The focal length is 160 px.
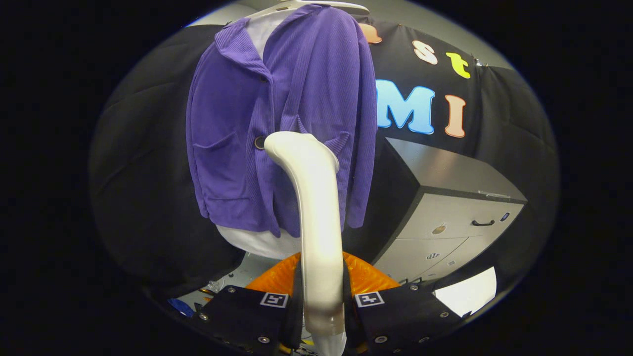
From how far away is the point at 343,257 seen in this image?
0.119m

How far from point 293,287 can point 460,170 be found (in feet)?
1.463

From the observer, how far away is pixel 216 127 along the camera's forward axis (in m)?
0.240

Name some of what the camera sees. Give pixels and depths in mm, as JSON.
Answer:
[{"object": "white garment steamer", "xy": [316, 207], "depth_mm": 125}, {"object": "grey cabinet", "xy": [454, 207], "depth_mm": 245}, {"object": "purple corduroy jacket", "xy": [277, 123], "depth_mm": 225}]

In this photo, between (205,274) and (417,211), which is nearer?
(417,211)

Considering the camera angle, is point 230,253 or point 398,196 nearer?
point 398,196

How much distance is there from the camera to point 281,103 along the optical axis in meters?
0.210

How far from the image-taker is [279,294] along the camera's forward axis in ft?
0.208

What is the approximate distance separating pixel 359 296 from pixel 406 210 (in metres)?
0.258

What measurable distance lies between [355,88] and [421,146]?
1.265 feet

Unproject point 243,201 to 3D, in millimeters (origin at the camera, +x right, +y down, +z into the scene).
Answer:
(-154, 39, 294)

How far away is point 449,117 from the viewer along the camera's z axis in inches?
24.56

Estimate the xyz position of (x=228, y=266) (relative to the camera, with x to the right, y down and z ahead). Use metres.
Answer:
(-0.684, 0.688, 0.897)

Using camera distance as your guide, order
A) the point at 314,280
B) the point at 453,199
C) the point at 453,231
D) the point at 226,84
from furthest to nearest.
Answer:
the point at 453,231, the point at 453,199, the point at 226,84, the point at 314,280

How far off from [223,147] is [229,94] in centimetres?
11.3

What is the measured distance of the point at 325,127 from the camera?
0.239 meters

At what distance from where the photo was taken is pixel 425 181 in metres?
0.243

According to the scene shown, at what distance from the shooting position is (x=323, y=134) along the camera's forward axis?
24.2 centimetres
